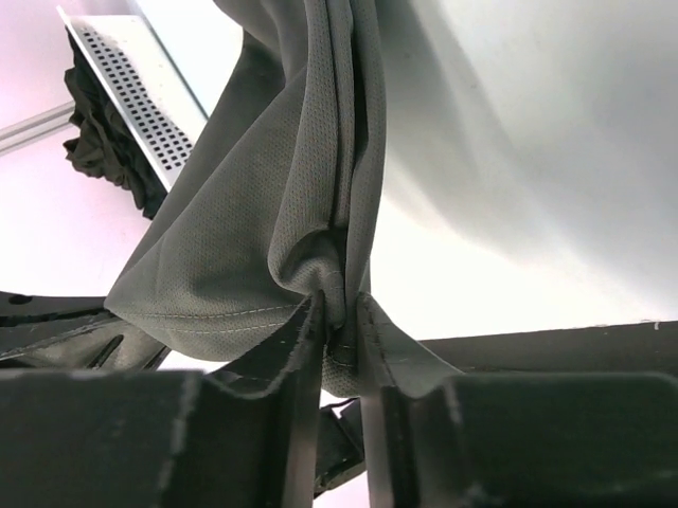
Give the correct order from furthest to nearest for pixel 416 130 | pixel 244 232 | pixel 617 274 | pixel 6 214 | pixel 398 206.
pixel 6 214 → pixel 398 206 → pixel 416 130 → pixel 244 232 → pixel 617 274

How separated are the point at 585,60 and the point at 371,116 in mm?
63

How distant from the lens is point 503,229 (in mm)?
172

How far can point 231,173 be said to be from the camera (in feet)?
0.524

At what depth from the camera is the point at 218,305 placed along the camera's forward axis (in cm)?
15.7

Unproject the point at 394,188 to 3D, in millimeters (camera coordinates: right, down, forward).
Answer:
(29, -38, 234)

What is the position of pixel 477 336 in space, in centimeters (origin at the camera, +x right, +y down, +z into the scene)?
(8.1, 4.8, 25.2)

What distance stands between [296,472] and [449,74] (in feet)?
0.462

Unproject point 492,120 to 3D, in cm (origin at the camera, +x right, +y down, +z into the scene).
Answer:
(5.2, -4.8, 14.6)

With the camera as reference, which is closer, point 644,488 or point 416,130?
point 644,488

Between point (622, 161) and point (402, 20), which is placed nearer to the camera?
point (622, 161)

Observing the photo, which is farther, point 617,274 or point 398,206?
point 398,206

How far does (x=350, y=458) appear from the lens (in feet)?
1.582

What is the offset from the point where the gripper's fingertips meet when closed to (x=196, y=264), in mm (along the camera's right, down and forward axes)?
(-54, -14, 7)

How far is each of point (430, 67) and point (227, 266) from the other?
0.109 meters

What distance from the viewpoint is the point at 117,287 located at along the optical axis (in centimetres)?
18.5

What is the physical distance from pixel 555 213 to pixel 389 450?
11.9cm

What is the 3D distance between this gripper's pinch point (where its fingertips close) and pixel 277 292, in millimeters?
28

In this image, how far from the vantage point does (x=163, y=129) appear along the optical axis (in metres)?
0.555

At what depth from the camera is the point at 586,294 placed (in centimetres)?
15.3

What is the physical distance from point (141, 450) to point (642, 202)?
5.27 inches

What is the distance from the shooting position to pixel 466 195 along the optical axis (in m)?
0.181

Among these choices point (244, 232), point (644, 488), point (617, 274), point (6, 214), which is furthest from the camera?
point (6, 214)

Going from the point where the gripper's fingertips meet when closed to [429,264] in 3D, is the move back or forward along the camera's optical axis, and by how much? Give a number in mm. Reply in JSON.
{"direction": "forward", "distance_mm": 98}

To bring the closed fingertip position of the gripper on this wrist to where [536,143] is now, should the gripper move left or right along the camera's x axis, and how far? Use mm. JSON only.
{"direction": "right", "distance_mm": 64}

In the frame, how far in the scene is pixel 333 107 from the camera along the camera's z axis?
134mm
